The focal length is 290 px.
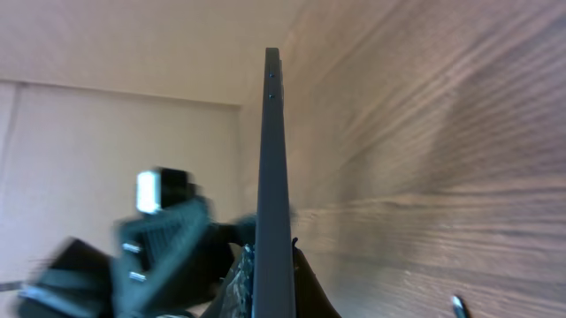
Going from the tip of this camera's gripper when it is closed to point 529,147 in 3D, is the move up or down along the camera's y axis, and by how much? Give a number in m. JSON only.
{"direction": "up", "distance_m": 0.042}

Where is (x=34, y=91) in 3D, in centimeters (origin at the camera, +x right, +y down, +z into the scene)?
(-70.6, -19.0, 81.7)

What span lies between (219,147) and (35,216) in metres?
0.548

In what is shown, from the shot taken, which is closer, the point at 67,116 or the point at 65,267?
the point at 65,267

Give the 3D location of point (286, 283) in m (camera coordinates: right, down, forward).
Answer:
(0.001, 0.029, 0.066)

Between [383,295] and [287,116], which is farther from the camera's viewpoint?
[287,116]

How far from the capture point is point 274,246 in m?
0.074

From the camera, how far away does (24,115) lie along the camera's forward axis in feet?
2.608

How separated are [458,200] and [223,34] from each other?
0.554 m

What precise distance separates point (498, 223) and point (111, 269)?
13.35 inches

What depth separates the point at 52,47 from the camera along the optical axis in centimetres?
63.9

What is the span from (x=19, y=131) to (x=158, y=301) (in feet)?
2.934

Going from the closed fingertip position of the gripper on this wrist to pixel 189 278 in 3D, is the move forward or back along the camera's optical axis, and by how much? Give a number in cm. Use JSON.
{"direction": "forward", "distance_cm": 12.0}

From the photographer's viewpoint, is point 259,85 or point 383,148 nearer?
point 383,148

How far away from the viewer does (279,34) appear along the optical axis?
0.630 meters

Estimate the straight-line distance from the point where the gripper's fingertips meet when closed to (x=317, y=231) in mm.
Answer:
418

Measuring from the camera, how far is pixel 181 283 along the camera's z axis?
7.97 inches

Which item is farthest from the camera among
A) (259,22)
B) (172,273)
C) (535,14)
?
(259,22)

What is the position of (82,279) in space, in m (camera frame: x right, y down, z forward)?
(-0.172, 0.106, 0.247)

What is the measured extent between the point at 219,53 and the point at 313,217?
1.481 feet

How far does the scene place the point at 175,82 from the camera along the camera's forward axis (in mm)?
822

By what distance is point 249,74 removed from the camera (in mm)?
796

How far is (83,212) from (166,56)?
0.506 meters

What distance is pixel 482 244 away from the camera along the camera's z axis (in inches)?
9.38

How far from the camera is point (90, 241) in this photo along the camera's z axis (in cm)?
80.1

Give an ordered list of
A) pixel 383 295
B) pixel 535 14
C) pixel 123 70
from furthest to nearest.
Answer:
1. pixel 123 70
2. pixel 383 295
3. pixel 535 14

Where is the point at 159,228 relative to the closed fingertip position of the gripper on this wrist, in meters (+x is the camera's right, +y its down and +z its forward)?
(-0.083, 0.014, 0.102)
